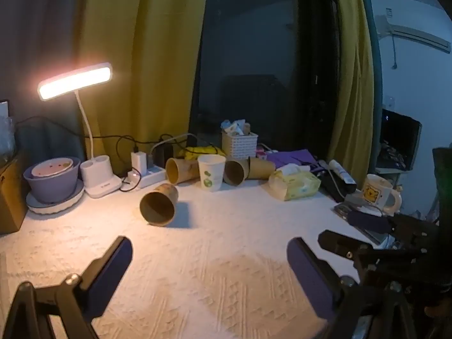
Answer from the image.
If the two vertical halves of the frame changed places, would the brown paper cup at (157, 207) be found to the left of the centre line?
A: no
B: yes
A
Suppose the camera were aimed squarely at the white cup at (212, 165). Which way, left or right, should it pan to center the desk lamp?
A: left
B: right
A
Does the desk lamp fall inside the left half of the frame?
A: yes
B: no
A
